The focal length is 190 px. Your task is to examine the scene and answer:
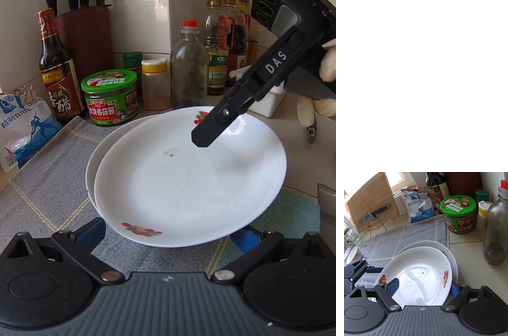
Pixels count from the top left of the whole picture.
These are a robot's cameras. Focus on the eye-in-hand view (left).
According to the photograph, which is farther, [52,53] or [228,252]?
[52,53]

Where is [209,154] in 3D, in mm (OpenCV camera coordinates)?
(43, -14, 195)

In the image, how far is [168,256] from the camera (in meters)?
0.159

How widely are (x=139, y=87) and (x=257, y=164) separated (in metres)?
0.283

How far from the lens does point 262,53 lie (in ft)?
1.764

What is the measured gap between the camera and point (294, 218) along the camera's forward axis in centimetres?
17.7

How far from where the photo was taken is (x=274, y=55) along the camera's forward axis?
0.094 metres

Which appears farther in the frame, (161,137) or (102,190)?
(161,137)

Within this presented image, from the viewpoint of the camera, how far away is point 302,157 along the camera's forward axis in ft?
0.834

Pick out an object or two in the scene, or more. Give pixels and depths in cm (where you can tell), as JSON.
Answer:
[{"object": "red cap", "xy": [190, 23], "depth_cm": 23.6}, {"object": "green-lidded glass sauce jar", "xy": [110, 98]}, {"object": "white-and-blue plastic salt bag", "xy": [15, 129], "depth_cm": 24.0}, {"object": "red label", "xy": [56, 77], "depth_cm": 26.6}, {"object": "grey checked cloth", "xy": [40, 186], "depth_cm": 22.4}]

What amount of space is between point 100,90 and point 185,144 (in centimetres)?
17.1

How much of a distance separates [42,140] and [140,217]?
0.793 feet

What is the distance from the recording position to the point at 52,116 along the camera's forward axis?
29.1 centimetres

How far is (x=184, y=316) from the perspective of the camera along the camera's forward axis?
0.041 metres

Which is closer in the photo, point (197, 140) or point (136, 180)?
point (197, 140)

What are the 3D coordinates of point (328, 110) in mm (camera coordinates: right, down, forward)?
(151, -56, 128)

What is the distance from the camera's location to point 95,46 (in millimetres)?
311

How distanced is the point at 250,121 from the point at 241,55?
0.339m
